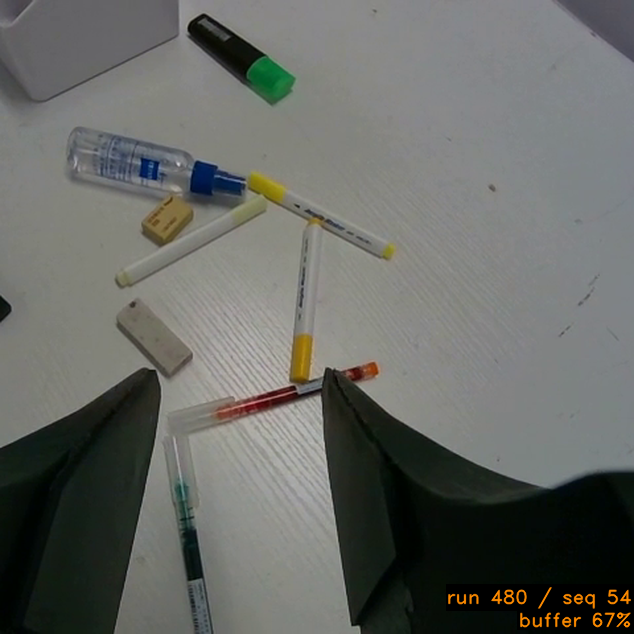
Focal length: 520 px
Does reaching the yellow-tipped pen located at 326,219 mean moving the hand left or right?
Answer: Right.
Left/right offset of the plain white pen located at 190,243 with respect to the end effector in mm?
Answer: Left: 45 mm.
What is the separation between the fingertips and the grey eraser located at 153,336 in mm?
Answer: About 200 mm.
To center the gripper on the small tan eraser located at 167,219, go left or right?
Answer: Left.
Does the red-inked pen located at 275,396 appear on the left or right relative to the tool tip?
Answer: Right.
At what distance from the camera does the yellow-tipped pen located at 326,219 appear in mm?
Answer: About 384 mm.
